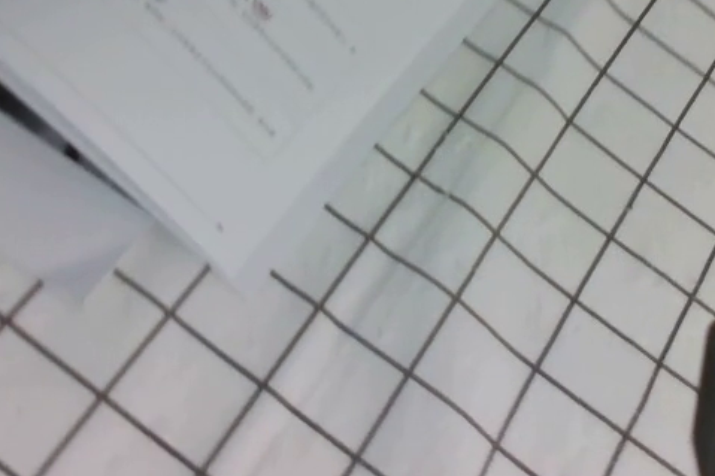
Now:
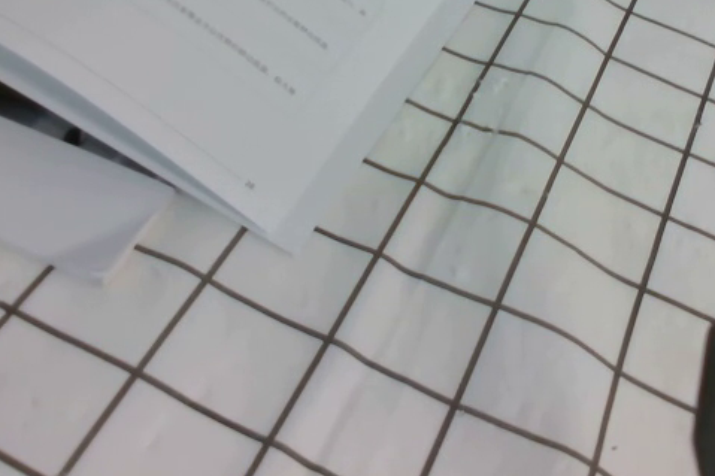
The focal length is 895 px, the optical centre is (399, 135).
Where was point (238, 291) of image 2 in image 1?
[195, 328]
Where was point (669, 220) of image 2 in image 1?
[576, 303]
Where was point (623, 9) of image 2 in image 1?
[598, 69]
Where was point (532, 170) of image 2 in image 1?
[468, 242]
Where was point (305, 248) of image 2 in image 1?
[257, 293]
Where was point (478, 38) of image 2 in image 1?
[456, 83]
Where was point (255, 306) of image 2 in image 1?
[207, 344]
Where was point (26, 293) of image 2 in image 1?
[18, 305]
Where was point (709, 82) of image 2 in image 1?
[653, 163]
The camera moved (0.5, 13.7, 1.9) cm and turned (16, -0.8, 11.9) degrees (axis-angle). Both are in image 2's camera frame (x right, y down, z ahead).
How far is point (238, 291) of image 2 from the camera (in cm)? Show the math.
In image 1: (195, 328)
Lens distortion: small
Without the rotation = (195, 328) rotated by (-16, 0.8, -11.9) degrees = (262, 655)
Parallax in y = 655 - 291 = 364 px
Pixels from centre = 655 - 135 = 520 px
Depth = (focal length × move down - pixels from centre × move ahead) / parallax = (895 × 13.7 - 520 × 1.9) / 364 = (12261.5 - 988) / 364 = 11273.5 / 364 = 31.0 cm
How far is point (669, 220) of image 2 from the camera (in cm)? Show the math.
In image 1: (576, 303)
Lens distortion: small
Without the rotation = (576, 303) rotated by (-16, 0.8, -11.9) degrees = (667, 535)
Parallax in y = 535 - 220 = 315 px
Pixels from centre = 535 - 135 = 400 px
Depth = (focal length × move down - pixels from centre × move ahead) / parallax = (895 × 13.7 - 400 × 1.9) / 315 = (12261.5 - 760) / 315 = 11501.5 / 315 = 36.5 cm
